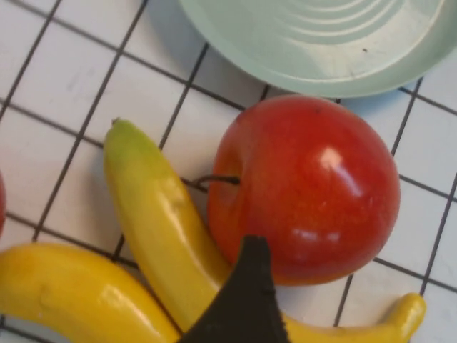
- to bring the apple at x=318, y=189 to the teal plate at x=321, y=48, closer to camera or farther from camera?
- farther
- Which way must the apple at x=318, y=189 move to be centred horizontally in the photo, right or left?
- left
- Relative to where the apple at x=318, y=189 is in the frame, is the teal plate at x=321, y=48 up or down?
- up
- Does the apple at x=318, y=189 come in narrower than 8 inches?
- yes
